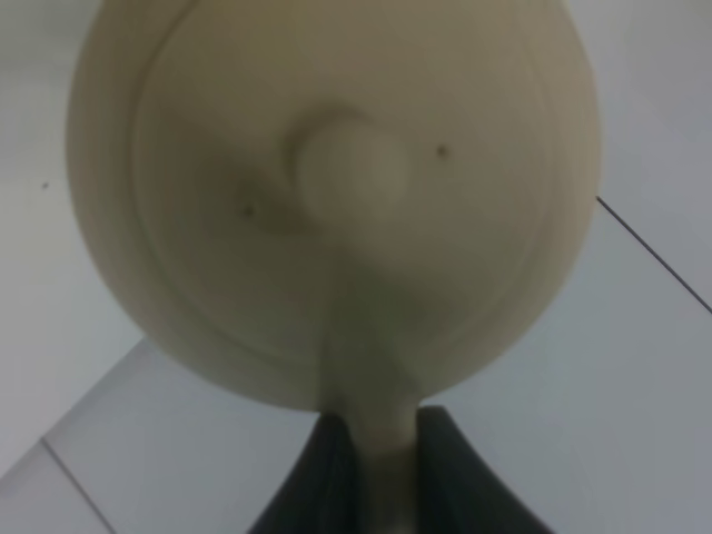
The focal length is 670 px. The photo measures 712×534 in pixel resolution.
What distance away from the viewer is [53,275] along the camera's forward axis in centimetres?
31.6

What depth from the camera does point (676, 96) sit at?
0.415 m

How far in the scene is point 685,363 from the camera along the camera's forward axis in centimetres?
43.9

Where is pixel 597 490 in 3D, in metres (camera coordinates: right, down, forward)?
(0.165, 0.148, 0.459)

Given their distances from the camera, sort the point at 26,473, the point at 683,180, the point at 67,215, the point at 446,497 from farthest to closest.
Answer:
the point at 26,473 > the point at 683,180 > the point at 67,215 > the point at 446,497

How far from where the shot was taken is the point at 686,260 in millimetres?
425

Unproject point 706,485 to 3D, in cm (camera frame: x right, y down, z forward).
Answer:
(23.3, 14.2, 44.7)

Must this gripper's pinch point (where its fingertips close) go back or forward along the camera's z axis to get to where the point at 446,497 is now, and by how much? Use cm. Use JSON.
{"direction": "back", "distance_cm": 3.3}

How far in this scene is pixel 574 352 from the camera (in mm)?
450

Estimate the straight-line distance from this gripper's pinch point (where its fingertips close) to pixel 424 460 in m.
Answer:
0.022

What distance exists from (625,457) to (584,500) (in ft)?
0.133

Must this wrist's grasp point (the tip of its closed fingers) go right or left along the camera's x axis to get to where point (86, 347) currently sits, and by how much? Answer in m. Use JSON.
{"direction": "left", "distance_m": 0.176}

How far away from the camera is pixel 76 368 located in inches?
17.85

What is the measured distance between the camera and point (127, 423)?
52.4 centimetres

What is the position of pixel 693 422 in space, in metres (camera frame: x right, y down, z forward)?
(0.222, 0.099, 0.443)

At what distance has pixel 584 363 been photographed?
1.476 feet

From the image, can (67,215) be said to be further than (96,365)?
No

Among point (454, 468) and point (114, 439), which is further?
point (114, 439)

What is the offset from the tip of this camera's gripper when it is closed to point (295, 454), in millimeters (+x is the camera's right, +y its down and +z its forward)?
(-48, 106, 381)

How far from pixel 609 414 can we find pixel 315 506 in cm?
41.2

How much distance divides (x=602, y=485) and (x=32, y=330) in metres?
0.369

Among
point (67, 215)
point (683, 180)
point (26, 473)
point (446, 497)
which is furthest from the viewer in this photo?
point (26, 473)

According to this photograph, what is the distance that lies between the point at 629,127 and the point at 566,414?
19.2cm

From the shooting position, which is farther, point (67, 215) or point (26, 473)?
point (26, 473)

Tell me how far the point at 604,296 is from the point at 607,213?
0.055m

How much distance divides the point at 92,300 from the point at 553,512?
0.331 m

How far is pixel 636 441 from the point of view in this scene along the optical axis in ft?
1.478
